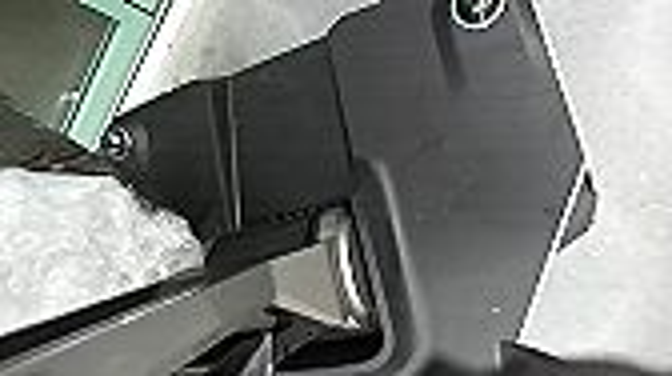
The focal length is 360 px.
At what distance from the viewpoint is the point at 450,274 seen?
0.362 metres

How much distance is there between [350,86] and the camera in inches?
17.07

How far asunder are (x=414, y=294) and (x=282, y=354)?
15.6cm

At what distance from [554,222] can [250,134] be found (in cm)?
39.5

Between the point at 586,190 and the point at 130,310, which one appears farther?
the point at 586,190

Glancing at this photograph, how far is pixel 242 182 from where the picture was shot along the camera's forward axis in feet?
1.698

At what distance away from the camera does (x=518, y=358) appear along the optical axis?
0.307 feet

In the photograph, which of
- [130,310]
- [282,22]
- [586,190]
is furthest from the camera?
[282,22]

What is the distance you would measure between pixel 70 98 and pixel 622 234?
1.135m

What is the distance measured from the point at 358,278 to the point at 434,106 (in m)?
0.200

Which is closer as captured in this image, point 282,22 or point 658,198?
point 658,198

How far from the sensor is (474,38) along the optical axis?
384 millimetres

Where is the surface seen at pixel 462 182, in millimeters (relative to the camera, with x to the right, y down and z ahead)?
(130, -6, 369)

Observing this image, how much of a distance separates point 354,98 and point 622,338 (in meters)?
0.577

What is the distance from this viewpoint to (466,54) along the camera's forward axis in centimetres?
38.4

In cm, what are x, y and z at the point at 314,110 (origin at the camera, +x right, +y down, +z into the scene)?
(-2.9, -10.6, 49.1)

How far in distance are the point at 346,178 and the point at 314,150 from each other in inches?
2.44

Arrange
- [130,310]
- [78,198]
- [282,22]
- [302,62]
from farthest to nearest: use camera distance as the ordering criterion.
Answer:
[282,22] > [302,62] > [78,198] > [130,310]

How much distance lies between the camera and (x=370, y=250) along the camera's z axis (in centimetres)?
36.8

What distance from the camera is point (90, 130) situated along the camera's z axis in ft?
2.915

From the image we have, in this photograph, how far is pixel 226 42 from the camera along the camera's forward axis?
2.883 ft

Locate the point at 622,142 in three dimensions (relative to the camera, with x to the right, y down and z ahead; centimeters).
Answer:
(45.2, -7.3, 56.9)

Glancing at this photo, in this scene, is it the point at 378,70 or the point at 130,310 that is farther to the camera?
the point at 378,70
